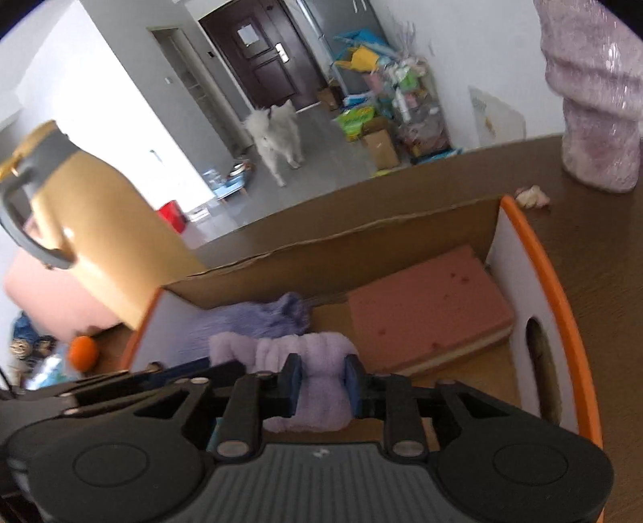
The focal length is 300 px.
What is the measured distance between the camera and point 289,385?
107mm

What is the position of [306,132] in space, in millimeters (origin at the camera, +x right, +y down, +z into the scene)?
(-182, -1787, 3095)

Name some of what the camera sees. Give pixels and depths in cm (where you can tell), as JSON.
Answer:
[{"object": "purple pouch", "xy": [261, 322], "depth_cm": 23.7}, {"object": "vase", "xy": [595, 93]}, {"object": "yellow jug", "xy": [101, 225], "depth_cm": 24.8}]

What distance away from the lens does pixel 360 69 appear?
187.1 cm

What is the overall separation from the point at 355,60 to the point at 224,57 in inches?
103.63

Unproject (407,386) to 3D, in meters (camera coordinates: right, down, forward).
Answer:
(0.029, 0.033, 0.094)

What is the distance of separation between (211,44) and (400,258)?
4728mm

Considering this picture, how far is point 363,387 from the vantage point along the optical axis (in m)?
0.105

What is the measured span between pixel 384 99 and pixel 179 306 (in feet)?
6.890

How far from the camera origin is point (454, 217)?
7.35 inches

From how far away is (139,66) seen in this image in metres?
1.721

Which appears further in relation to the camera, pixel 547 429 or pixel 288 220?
pixel 288 220

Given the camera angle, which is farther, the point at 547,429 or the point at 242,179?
the point at 242,179

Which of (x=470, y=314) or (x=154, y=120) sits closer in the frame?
(x=470, y=314)

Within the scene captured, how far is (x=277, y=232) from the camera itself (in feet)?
1.268

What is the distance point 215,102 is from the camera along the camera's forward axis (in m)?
3.129

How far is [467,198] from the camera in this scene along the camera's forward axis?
281mm

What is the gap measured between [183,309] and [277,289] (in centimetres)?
12.0
